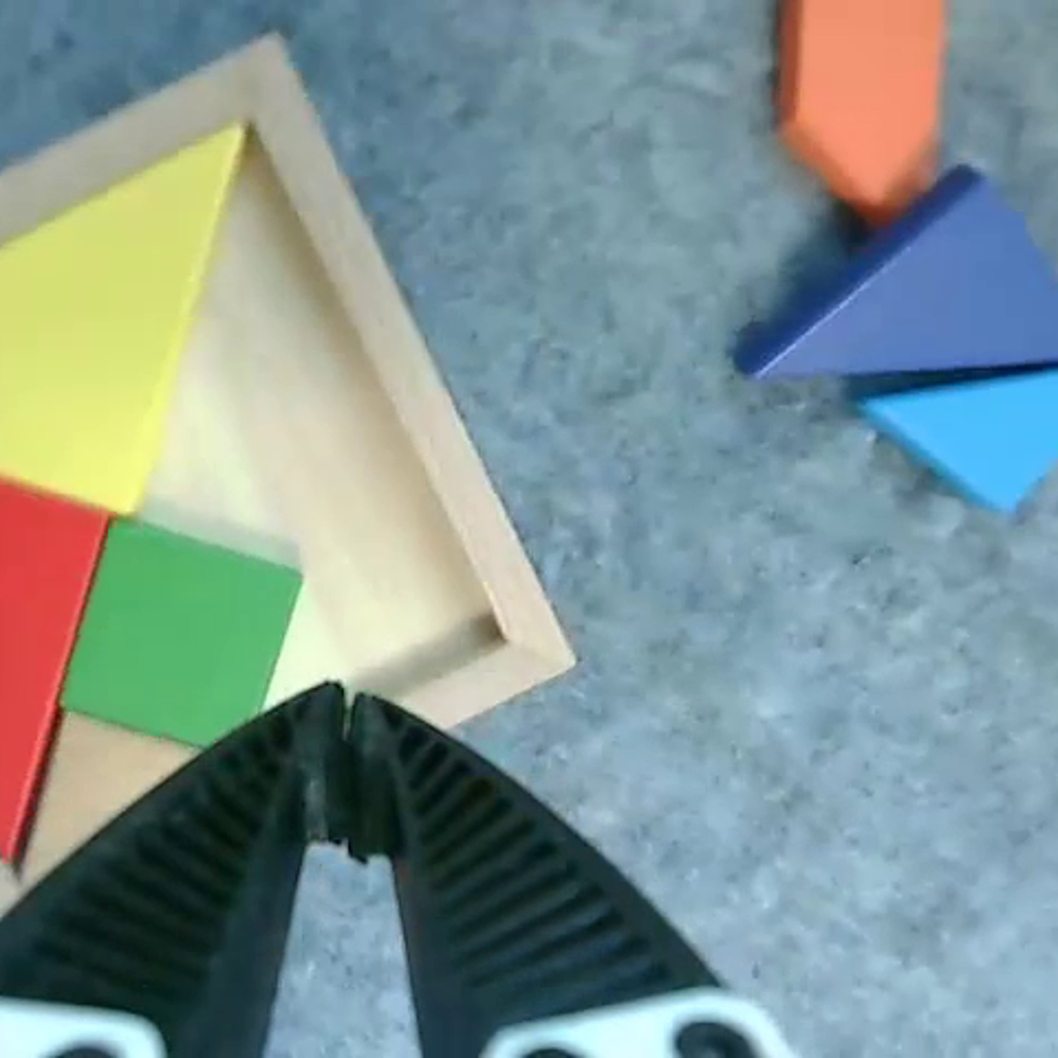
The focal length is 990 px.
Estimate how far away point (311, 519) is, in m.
0.184
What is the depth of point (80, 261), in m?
0.169
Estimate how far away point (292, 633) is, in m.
0.187
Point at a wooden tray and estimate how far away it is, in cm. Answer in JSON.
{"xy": [318, 435], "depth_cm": 18.2}
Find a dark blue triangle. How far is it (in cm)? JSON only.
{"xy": [951, 287], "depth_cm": 17.0}
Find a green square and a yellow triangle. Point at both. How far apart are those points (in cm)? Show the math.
Green square: at (186, 616), depth ~ 17.9 cm
Yellow triangle: at (25, 364), depth ~ 17.0 cm
Offset across the image ~ 5.1 cm
Depth offset = 17.9 - 17.0 = 0.9 cm
Straight-line distance = sqrt(offset across the image**2 + depth offset**2) = sqrt(5.1**2 + 0.9**2) = 5.2 cm
